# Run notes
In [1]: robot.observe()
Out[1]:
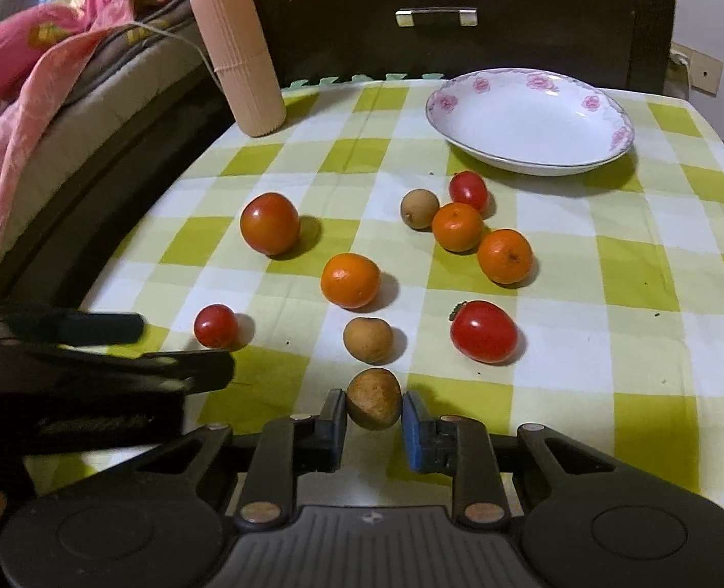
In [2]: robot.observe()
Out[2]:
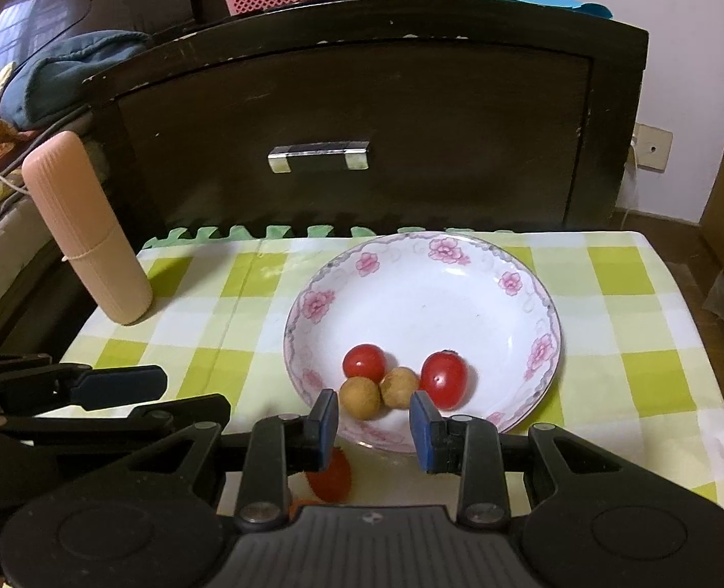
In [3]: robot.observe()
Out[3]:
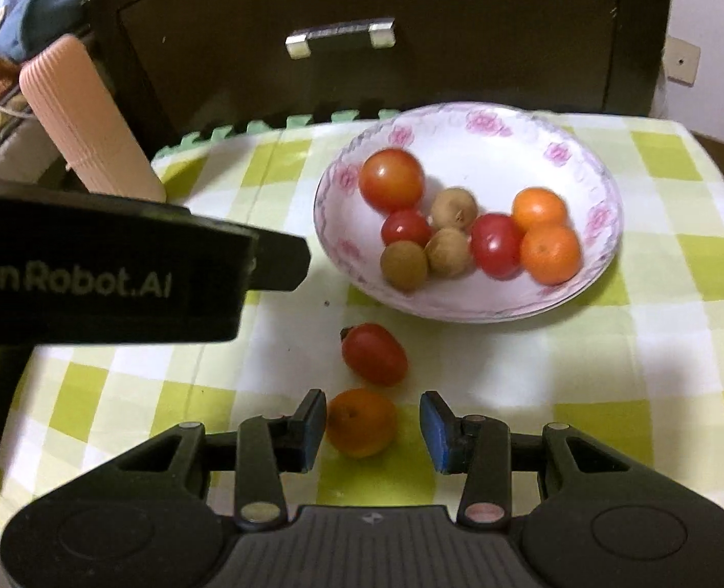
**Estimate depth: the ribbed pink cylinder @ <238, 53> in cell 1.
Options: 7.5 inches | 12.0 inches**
12.0 inches

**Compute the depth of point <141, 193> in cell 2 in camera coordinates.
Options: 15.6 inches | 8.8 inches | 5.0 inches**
15.6 inches

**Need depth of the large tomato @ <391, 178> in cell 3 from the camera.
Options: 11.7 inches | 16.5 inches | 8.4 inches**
8.4 inches

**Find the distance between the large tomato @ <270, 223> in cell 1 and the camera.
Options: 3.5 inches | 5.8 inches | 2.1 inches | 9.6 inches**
9.6 inches

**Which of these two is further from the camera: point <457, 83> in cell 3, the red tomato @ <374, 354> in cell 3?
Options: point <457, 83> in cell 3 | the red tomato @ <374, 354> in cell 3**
point <457, 83> in cell 3

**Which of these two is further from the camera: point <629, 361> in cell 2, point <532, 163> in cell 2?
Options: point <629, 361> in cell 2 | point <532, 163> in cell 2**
point <532, 163> in cell 2

